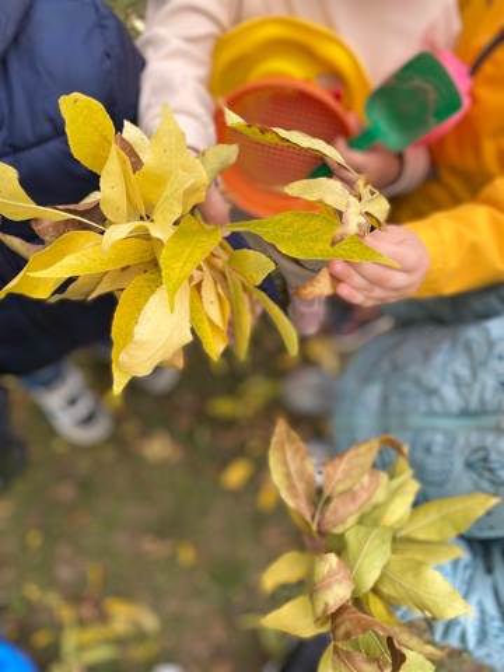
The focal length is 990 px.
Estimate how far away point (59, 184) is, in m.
0.825
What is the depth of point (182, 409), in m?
1.349
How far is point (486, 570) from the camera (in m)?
0.893
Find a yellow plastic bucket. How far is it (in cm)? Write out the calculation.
Position in the image: (289, 59)
Edges: (214, 48), (366, 72)
Size in the image = √((366 - 214)² + (72 - 48)²) = 154 px
Real size ≈ 14.5 cm
Depth = focal length · real size / size in the image = 990 · 14.5 / 154 = 93.2 cm
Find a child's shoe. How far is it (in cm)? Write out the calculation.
Position in the image: (72, 406)
Edges: (23, 377), (105, 438)
Size in the image = √((105 - 23)² + (438 - 377)²) = 102 px
Real size ≈ 12.9 cm
Depth = focal length · real size / size in the image = 990 · 12.9 / 102 = 125.2 cm
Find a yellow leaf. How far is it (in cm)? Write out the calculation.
Position in the image: (310, 238)
Edges: (228, 224), (396, 263)
Size in the image = √((396 - 228)² + (263 - 224)²) = 172 px
Real size ≈ 11.4 cm
Depth = focal length · real size / size in the image = 990 · 11.4 / 172 = 65.6 cm
